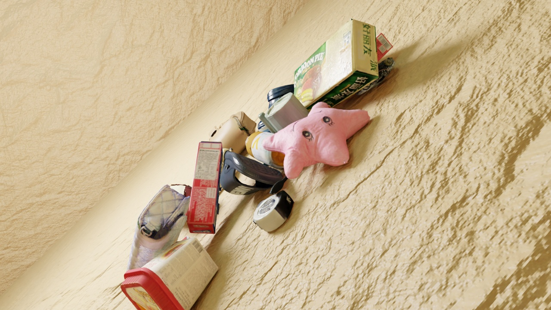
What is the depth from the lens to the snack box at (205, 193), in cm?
86.8
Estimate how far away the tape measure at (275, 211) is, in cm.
68.0
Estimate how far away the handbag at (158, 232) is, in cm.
77.8
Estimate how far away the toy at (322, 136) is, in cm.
71.2
